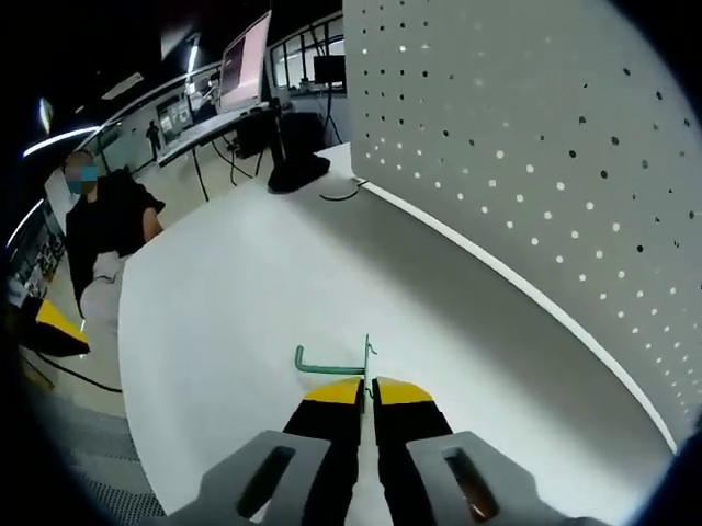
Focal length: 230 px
Depth of the point at (353, 194) from the viewer (millimeters)? Format: JSON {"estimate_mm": 287}
depth check: the point at (470, 408) beyond the table at pixel (219, 318)? Format: JSON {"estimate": false}
Please report the distance between the lens and the point at (282, 384). Measure in millimeters. Format: JSON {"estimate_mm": 136}
camera to the point at (411, 197) distance pls
Measure in millimeters. Format: JSON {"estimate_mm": 241}
Does the point at (530, 266) or the point at (368, 127) sit farther from the camera? Format: JSON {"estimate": "point at (368, 127)"}
How far off is the point at (359, 119) from whoever took this picture (millimeters)? Format: JSON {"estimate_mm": 232}
